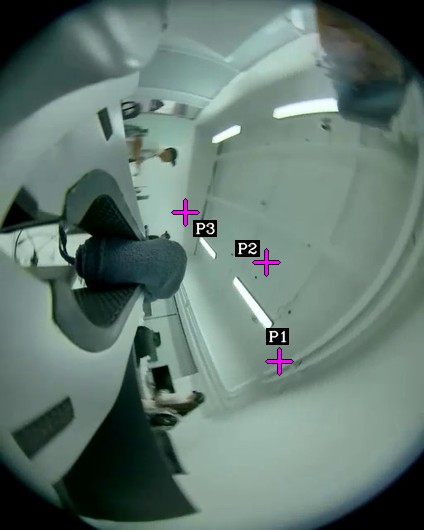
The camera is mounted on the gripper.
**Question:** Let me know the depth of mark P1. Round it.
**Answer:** 2.0m

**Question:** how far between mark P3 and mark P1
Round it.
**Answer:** 5.1m

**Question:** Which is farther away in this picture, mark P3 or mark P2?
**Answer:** mark P3

